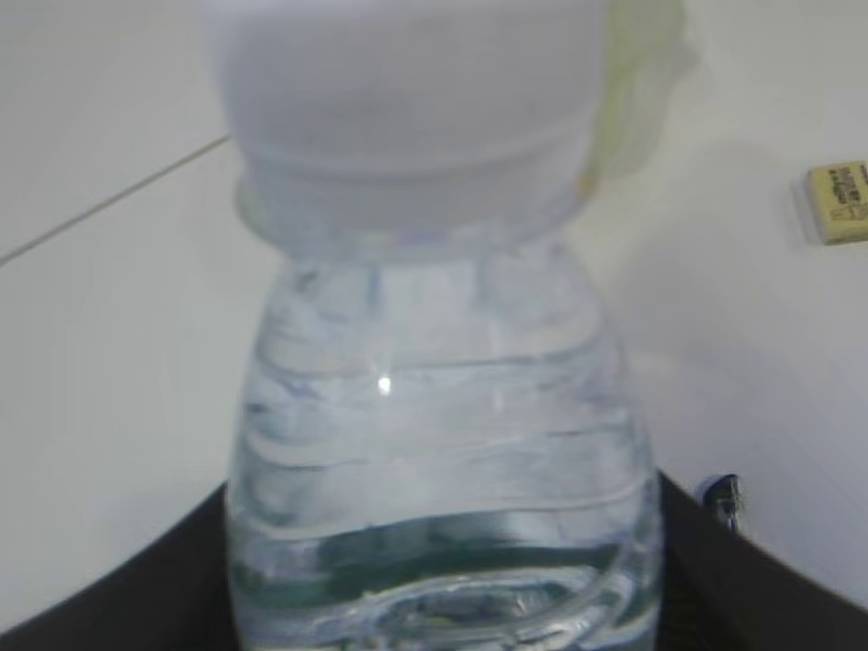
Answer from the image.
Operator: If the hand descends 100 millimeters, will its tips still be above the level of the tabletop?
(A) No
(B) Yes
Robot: (B) Yes
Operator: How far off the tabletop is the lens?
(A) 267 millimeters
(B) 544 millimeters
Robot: (A) 267 millimeters
